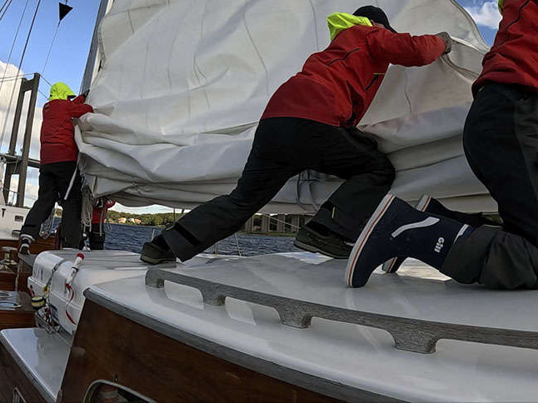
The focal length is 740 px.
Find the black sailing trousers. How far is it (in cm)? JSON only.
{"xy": [285, 164], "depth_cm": 297.6}
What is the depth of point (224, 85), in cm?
420.1
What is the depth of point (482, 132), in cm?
237.7
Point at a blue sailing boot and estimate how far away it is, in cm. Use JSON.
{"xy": [401, 239], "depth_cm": 214.2}
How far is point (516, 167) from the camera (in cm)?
227.0
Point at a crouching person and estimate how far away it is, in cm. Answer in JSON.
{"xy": [514, 136], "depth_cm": 229.5}
